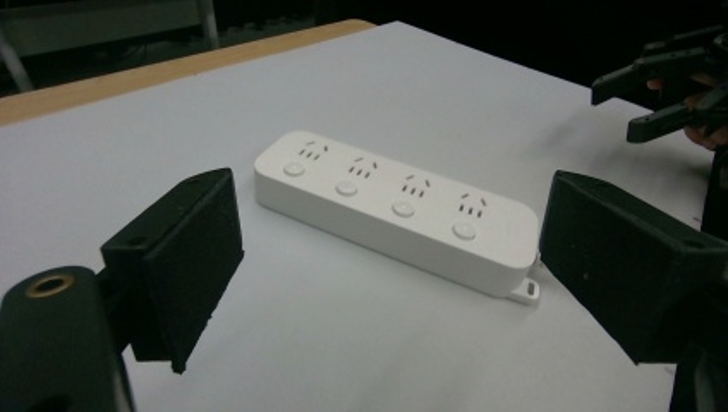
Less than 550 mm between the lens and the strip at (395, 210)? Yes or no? yes
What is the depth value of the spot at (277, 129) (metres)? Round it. Close to 0.37 m.
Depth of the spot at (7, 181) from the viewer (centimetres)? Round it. The spot at (7, 181) sits about 28 cm away.
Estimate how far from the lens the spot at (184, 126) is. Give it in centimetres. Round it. Roughly 36 cm.
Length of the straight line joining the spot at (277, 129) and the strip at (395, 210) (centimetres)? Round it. Around 18 cm.
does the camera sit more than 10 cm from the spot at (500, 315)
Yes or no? yes
